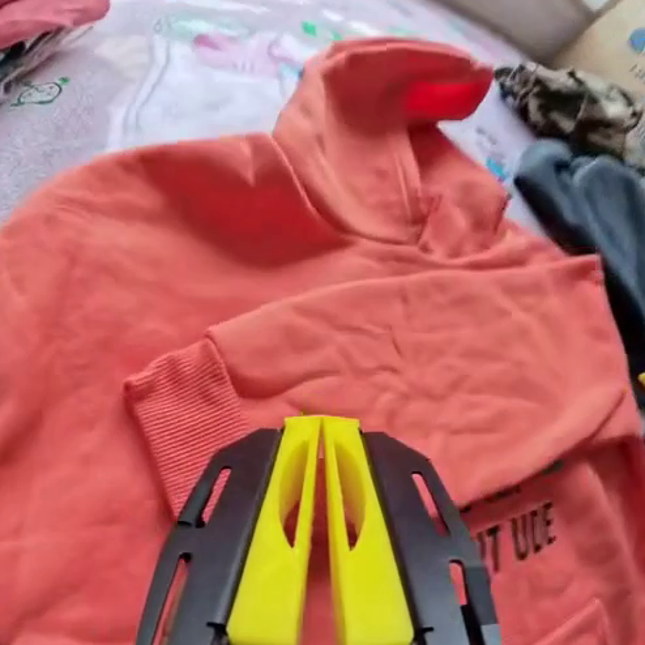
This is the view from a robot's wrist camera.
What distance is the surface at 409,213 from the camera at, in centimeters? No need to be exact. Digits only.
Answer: 31
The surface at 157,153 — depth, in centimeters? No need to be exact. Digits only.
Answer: 23
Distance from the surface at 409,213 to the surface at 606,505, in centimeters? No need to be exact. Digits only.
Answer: 32
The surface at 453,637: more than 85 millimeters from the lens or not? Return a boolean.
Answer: false
